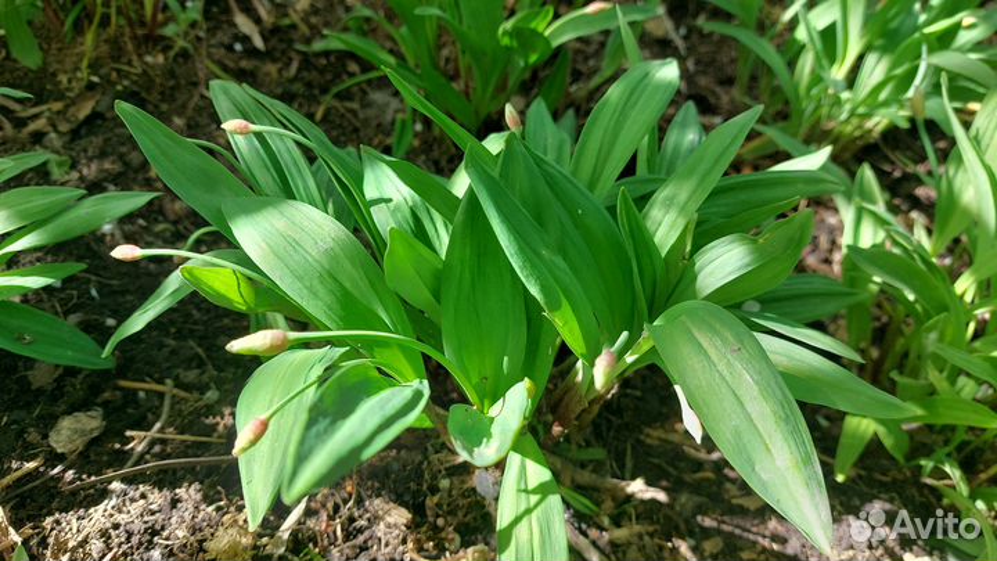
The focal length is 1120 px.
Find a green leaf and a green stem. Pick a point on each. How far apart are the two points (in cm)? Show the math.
Green leaf: at (747, 412), depth: about 54.7 cm
Green stem: at (385, 338), depth: about 58.9 cm
Offset across the image: about 18.4 cm
Depth offset = 58.9 - 54.7 = 4.2 cm
Straight-line distance = sqrt(offset across the image^2 + depth offset^2) = sqrt(18.4^2 + 4.2^2) = 18.9 cm
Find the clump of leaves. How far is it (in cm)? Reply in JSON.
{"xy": [511, 294], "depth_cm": 64.8}
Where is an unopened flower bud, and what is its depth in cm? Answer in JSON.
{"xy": [261, 344], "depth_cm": 51.3}
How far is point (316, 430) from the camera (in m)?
0.50
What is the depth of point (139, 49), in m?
0.92
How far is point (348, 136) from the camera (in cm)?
96.3
